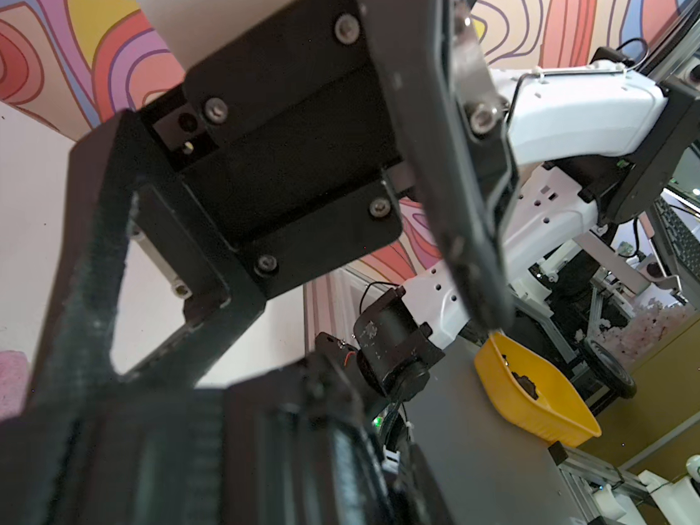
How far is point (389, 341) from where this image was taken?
0.423 m

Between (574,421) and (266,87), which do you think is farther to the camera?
(574,421)

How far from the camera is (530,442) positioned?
0.720m

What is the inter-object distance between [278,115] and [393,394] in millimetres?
339

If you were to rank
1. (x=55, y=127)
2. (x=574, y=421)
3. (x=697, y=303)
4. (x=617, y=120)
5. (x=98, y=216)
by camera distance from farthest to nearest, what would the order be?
(x=574, y=421), (x=55, y=127), (x=697, y=303), (x=617, y=120), (x=98, y=216)

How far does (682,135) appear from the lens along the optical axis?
343mm

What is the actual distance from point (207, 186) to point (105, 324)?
59 mm

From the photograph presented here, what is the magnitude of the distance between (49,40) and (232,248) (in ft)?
1.914

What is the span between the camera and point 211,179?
0.125 metres

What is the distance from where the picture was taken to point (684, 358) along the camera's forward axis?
207.6 centimetres

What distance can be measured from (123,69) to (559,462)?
2.859ft

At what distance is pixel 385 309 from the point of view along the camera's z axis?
1.440 ft

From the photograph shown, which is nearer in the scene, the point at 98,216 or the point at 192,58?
the point at 98,216

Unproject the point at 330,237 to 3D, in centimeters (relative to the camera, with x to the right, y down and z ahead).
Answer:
(-0.6, -0.8, 13.4)

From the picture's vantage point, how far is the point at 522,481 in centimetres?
61.8

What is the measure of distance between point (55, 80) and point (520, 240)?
613 mm

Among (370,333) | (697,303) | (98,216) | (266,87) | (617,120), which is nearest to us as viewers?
(98,216)

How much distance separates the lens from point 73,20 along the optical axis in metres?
0.510

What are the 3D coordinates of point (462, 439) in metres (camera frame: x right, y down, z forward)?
(0.155, 0.226, 0.599)

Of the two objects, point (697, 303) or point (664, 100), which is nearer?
point (664, 100)

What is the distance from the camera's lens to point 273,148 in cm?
12.2

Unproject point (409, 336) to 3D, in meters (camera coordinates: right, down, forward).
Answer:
(0.058, 0.066, 0.417)

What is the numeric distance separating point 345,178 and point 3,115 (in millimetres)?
541
